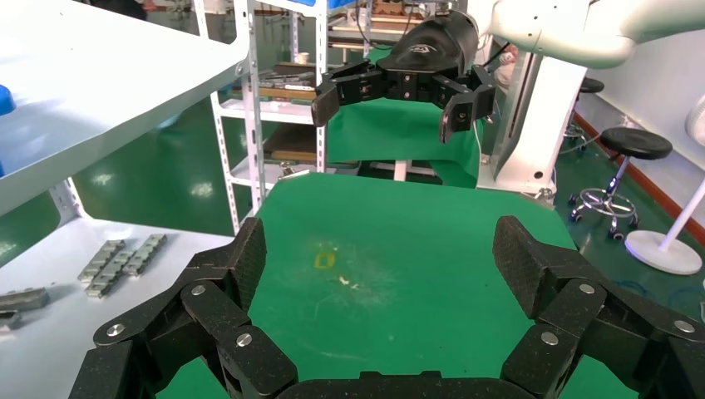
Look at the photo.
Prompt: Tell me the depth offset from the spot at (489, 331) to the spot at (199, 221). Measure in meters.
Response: 1.66 m

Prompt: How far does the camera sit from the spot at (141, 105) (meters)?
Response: 0.39 m

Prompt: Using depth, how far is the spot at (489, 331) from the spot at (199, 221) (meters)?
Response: 2.00 m

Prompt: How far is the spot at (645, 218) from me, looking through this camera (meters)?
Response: 2.42 m

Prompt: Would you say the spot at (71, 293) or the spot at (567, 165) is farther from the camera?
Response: the spot at (567, 165)

